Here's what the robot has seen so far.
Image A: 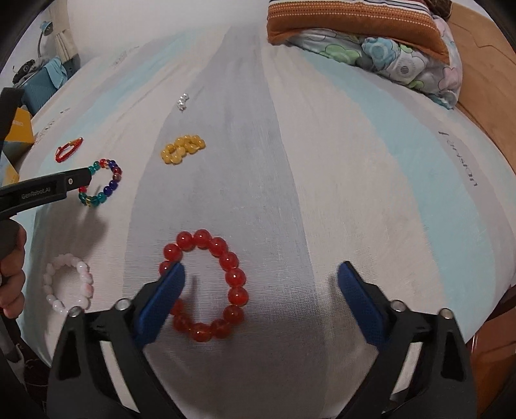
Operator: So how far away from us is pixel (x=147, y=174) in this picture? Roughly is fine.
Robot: In camera coordinates, pixel (x=147, y=174) has a depth of 173 millimetres.
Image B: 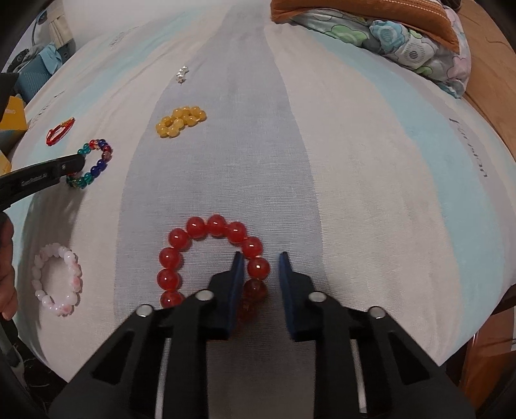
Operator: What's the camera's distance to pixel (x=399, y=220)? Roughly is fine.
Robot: Relative to the camera, pixel (x=399, y=220) sits at a depth of 131 millimetres.
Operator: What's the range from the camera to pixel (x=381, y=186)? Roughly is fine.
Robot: Along the camera's viewing axis, pixel (x=381, y=186) is 144 millimetres out.
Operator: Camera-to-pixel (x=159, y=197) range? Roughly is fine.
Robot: In this image, the depth of pixel (x=159, y=197) is roughly 128 millimetres.
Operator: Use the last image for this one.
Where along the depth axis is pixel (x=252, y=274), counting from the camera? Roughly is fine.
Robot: Measured from the camera, pixel (x=252, y=274) is 109 millimetres away.
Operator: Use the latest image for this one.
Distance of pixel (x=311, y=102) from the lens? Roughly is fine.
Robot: The distance between the camera and pixel (x=311, y=102) comes out to 189 millimetres.
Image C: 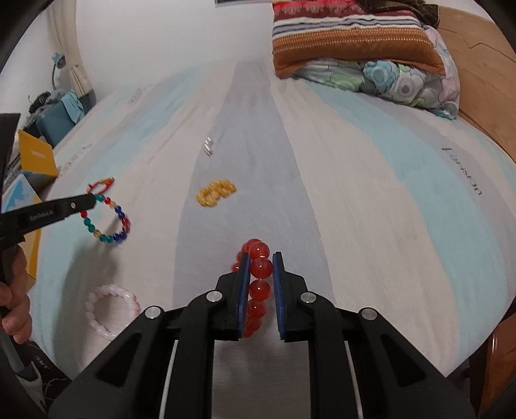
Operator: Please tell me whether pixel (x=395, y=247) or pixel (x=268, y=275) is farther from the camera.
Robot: Of the pair pixel (x=395, y=247) and pixel (x=268, y=275), the one farther out is pixel (x=395, y=247).
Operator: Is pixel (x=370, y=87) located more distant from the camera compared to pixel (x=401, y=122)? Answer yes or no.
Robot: Yes
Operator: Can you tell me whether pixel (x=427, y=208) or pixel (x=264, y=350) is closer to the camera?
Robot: Of pixel (x=264, y=350) and pixel (x=427, y=208), the one nearer the lens is pixel (x=264, y=350).
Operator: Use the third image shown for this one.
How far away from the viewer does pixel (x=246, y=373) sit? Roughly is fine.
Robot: Seen from the camera, pixel (x=246, y=373) lies at a depth of 115 millimetres.
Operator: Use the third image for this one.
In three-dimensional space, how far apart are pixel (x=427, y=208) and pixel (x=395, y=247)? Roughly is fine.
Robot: Taking depth into account, pixel (x=427, y=208) and pixel (x=395, y=247) are 93 millimetres apart.
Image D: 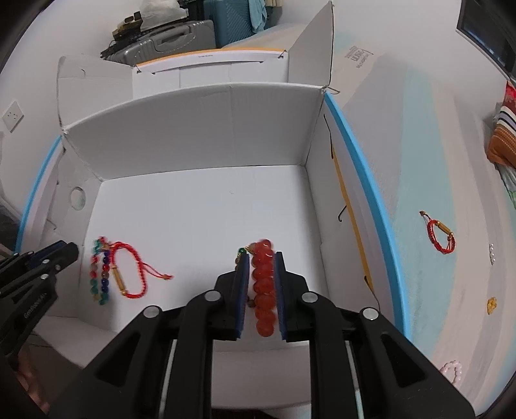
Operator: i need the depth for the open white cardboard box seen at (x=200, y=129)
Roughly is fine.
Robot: From the lens, the open white cardboard box seen at (x=200, y=129) is about 199 millimetres away.
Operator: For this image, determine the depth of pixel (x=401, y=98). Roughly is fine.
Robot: The distance from the camera to pixel (x=401, y=98) is 452 millimetres.
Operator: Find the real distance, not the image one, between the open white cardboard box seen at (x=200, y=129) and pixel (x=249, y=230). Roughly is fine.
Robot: Taking depth into account, the open white cardboard box seen at (x=200, y=129) and pixel (x=249, y=230) are 126 millimetres apart.
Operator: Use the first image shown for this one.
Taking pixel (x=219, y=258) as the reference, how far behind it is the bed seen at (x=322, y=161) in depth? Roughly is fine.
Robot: Along the optical axis, the bed seen at (x=322, y=161) is offset behind pixel (x=219, y=258) by 57 millimetres.
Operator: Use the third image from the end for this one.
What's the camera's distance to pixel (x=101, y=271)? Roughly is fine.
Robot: The range from the camera to pixel (x=101, y=271) is 100 millimetres.
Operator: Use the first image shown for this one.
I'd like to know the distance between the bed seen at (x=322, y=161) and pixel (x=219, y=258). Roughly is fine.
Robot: Measured point to point, the bed seen at (x=322, y=161) and pixel (x=219, y=258) are 137 millimetres apart.
